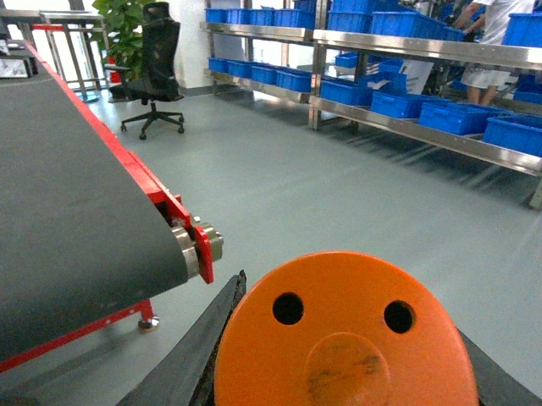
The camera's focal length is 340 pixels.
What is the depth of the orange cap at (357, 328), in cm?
6.6
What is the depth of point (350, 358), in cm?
6.1
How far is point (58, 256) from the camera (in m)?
0.448
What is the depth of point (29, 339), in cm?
39.9
